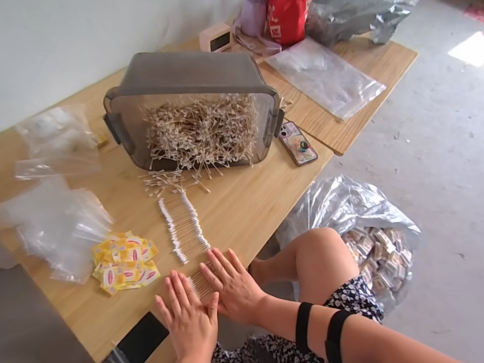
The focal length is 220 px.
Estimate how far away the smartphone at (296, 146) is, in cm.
69.7
